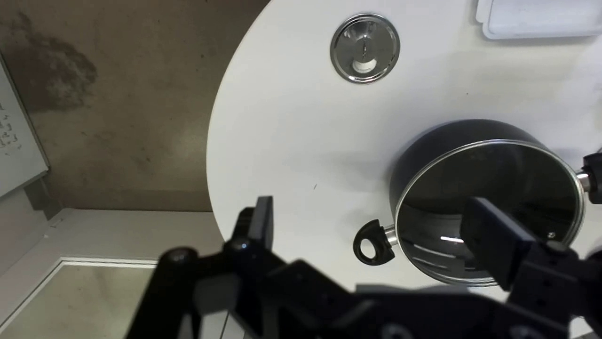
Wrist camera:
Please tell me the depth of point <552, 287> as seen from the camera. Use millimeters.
Around 91mm.
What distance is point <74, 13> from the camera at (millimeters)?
The depth is 1328mm.
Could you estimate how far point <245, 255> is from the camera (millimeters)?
It's 108mm away.
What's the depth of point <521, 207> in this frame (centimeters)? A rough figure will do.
Around 60cm.
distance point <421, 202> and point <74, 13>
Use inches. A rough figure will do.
About 57in.
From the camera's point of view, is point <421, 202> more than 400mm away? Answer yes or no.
yes
